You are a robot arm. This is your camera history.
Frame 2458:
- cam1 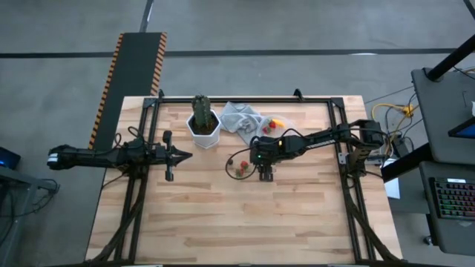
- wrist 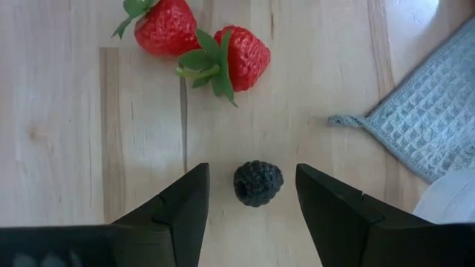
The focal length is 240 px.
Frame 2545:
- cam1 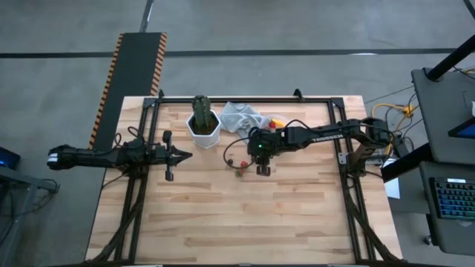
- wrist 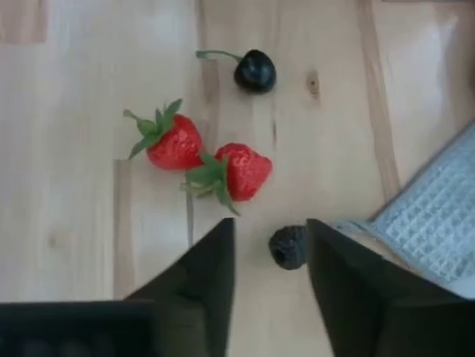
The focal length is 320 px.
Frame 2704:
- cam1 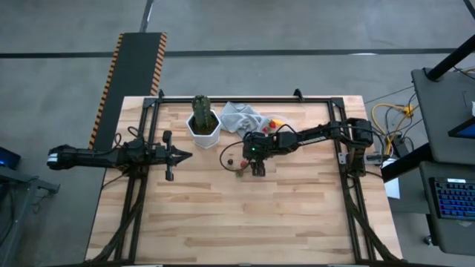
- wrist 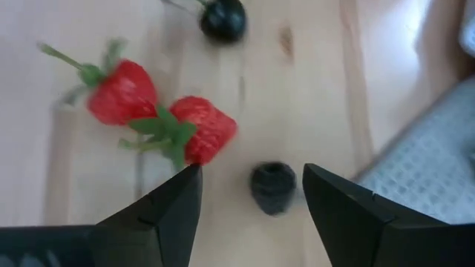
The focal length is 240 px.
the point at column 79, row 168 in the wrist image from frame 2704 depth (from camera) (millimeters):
121
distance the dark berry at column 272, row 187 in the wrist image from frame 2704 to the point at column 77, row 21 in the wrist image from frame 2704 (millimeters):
138
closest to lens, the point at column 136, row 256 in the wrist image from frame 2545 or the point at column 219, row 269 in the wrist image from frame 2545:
point at column 219, row 269 in the wrist image from frame 2545
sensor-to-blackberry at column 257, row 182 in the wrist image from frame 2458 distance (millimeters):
119
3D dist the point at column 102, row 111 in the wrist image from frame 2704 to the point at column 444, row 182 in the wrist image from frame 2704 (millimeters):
180
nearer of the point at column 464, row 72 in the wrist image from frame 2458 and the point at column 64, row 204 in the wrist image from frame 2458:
point at column 64, row 204 in the wrist image from frame 2458
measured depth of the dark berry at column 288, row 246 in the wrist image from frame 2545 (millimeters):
175
